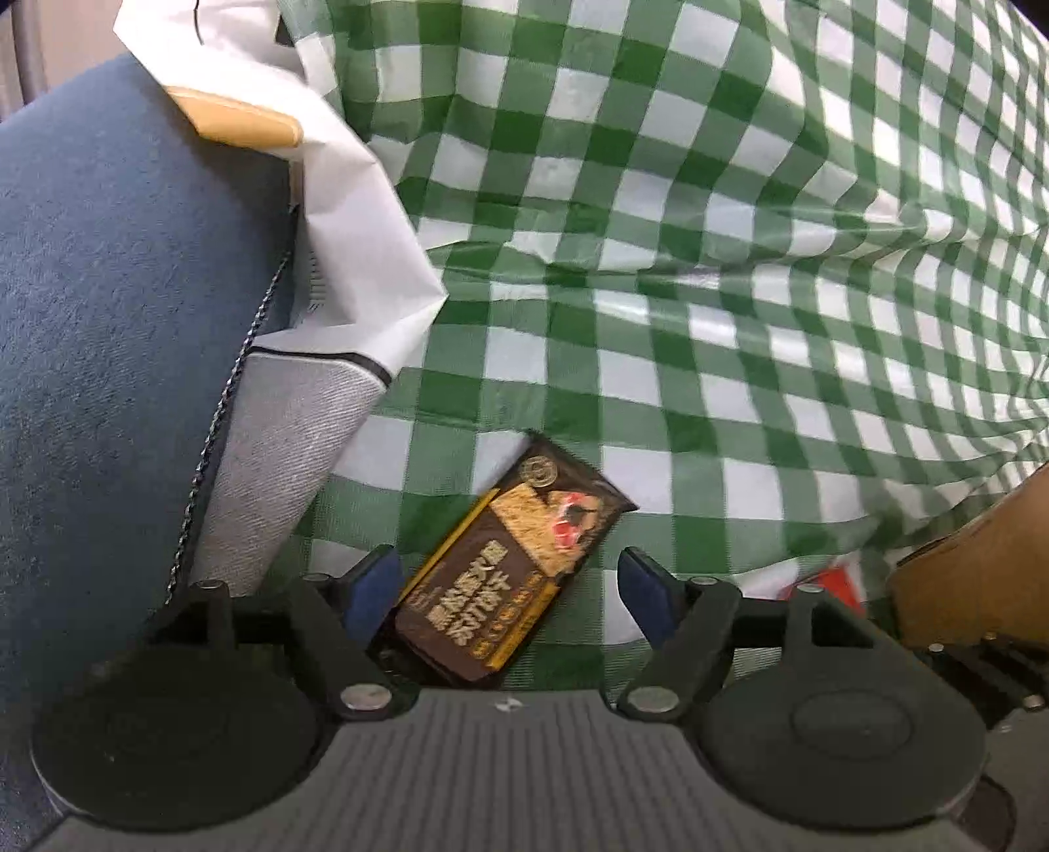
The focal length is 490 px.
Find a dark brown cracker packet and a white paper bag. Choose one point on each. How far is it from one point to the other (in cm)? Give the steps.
Dark brown cracker packet: pixel (509, 564), depth ~ 16.8 cm
White paper bag: pixel (355, 230), depth ~ 16.1 cm
Difference across the image ~ 13.3 cm
Depth difference = 16.8 - 16.1 = 0.7 cm
Straight-line distance = sqrt(difference across the image**2 + depth difference**2) = sqrt(13.3**2 + 0.7**2) = 13.3 cm
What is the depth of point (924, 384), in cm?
29.6
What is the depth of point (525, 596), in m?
0.163
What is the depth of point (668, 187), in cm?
26.9
